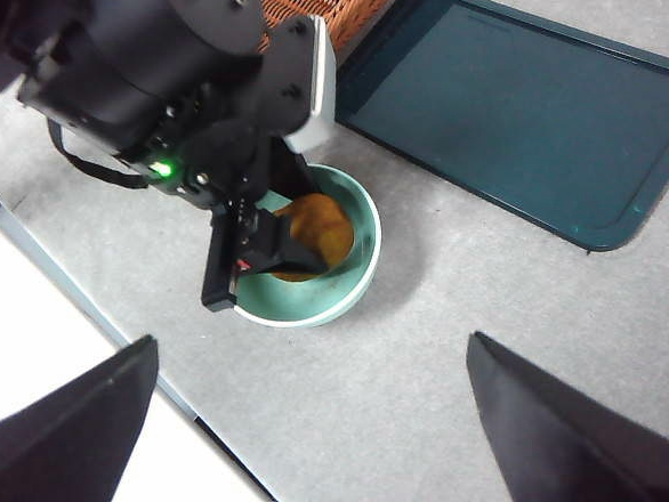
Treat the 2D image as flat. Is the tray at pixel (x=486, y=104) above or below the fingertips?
Above
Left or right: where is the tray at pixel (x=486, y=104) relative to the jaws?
Right
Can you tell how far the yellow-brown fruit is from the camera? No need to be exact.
33 centimeters
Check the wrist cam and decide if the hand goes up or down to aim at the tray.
Up
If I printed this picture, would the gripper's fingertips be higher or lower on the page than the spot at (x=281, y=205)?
Lower
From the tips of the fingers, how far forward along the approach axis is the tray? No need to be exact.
31 centimeters
